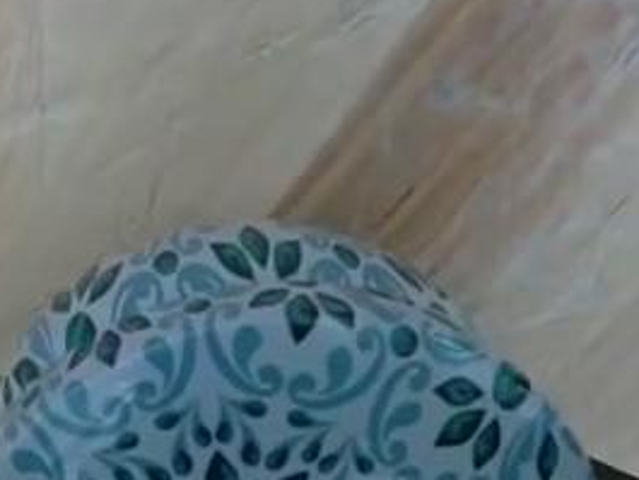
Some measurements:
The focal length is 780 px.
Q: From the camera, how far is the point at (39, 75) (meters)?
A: It's roughly 0.086 meters from the lens.
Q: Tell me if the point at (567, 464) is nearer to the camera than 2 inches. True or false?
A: False.
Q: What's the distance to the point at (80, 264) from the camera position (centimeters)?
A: The depth is 9.4 centimeters.
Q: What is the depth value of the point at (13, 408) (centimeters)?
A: It's 6.8 centimeters away.
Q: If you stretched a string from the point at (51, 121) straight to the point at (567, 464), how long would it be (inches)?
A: Estimated: 2.5 inches.
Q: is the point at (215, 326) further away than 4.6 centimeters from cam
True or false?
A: True.
